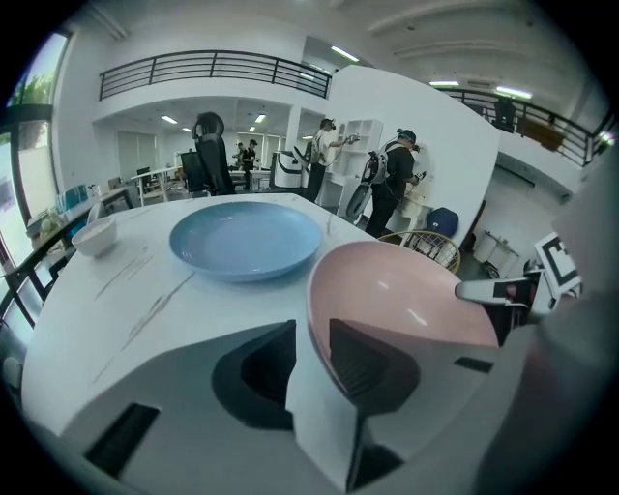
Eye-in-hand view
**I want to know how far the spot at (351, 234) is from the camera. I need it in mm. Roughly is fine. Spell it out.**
Three hundred fifty-three millimetres.

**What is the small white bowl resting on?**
The white marble-patterned table.

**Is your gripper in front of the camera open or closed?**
It's open.

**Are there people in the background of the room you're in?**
Yes, there are.

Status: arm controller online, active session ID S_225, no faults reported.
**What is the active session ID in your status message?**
S_225

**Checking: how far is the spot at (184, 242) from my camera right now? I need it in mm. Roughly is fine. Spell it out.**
One hundred eighty-three millimetres.

